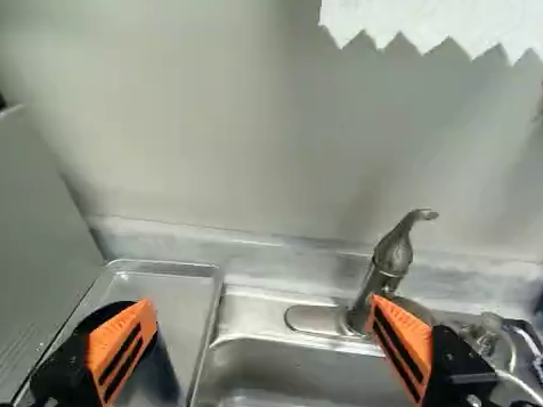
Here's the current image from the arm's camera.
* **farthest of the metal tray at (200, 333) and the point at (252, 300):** the point at (252, 300)
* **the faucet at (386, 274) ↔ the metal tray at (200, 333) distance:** 299 mm
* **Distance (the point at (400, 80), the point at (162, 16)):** 282 mm
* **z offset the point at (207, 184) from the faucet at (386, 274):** 99 mm
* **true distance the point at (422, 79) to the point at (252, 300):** 411 mm
